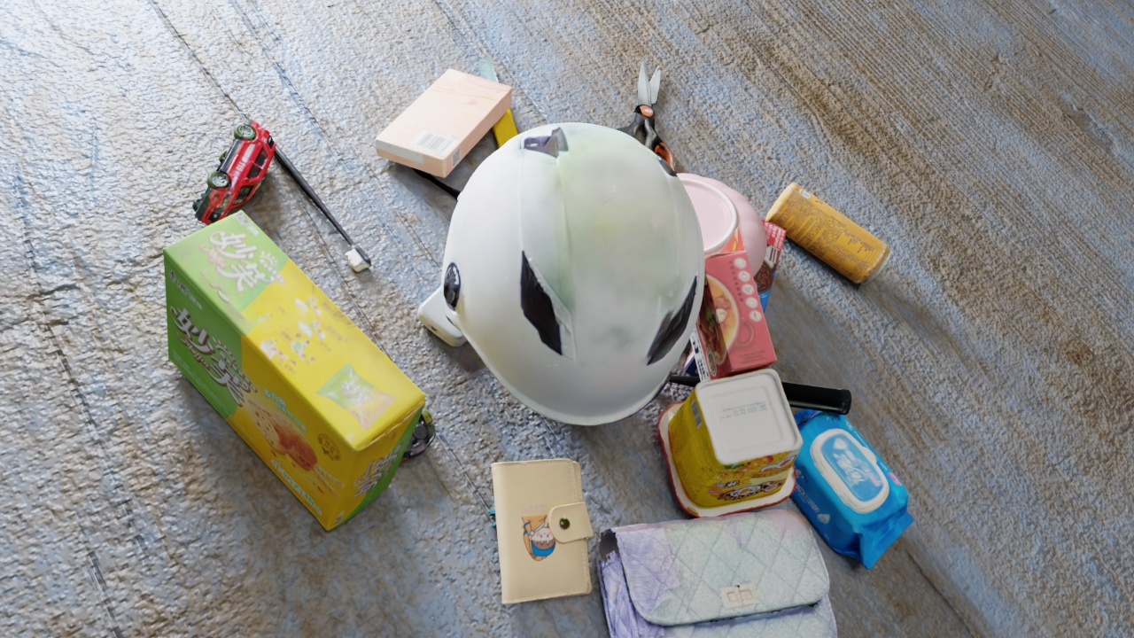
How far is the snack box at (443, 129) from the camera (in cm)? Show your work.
Edges: (377, 153), (511, 88)
Physical size ≈ 16.4 cm
Apparent size = √((511 − 377)² + (153 − 88)²) = 149 px
Focal length ≈ 810 px
Depth = focal length × physical size / apparent size = 810 × 16.4 / 149 = 89.2 cm
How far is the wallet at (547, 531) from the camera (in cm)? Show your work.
Edges: (539, 459), (539, 600)
Physical size ≈ 11.9 cm
Apparent size = 600 − 459 = 141 px
Depth = focal length × physical size / apparent size = 810 × 11.9 / 141 = 68.4 cm
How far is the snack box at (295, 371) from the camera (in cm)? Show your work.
Edges: (164, 249), (387, 487)
Physical size ≈ 25.2 cm
Apparent size = √((387 − 164)² + (487 − 249)²) = 326 px
Depth = focal length × physical size / apparent size = 810 × 25.2 / 326 = 62.6 cm
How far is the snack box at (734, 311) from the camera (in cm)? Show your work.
Edges: (764, 225), (754, 370)
Physical size ≈ 15.8 cm
Apparent size = √((764 − 754)² + (370 − 225)²) = 145 px
Depth = focal length × physical size / apparent size = 810 × 15.8 / 145 = 88.3 cm
